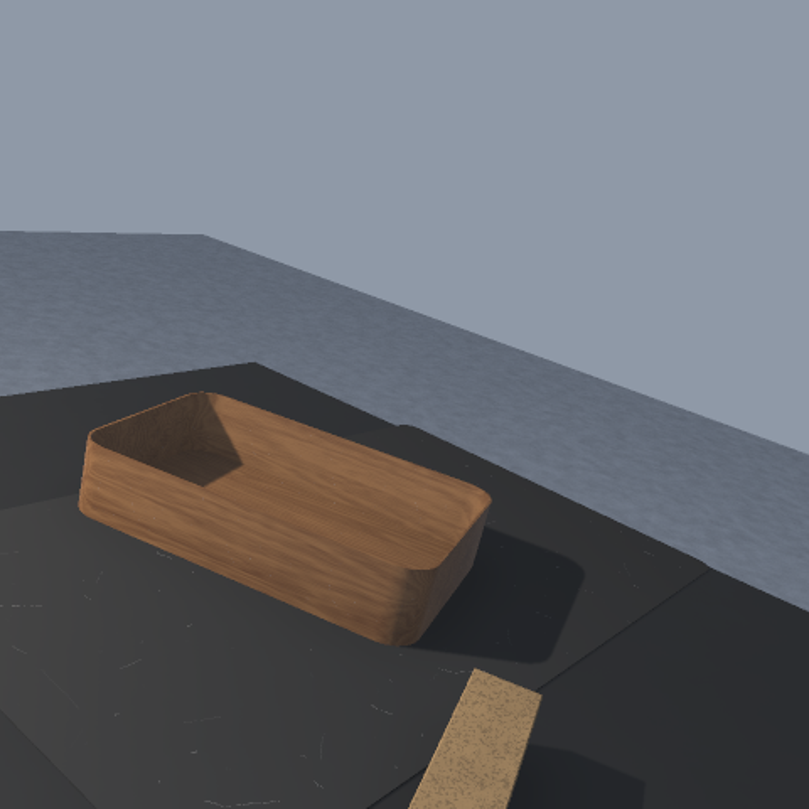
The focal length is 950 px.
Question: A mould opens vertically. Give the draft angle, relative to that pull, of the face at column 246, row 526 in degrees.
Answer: 0

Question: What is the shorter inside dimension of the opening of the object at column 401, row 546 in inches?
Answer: 6.9

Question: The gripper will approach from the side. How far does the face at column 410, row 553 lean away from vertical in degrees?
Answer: 90

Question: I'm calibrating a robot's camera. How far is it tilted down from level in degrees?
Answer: 17

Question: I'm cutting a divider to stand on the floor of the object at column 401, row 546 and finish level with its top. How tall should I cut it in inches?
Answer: 2.1

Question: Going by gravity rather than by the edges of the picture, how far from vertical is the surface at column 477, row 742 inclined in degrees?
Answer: 90

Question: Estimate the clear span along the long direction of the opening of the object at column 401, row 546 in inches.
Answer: 10.6

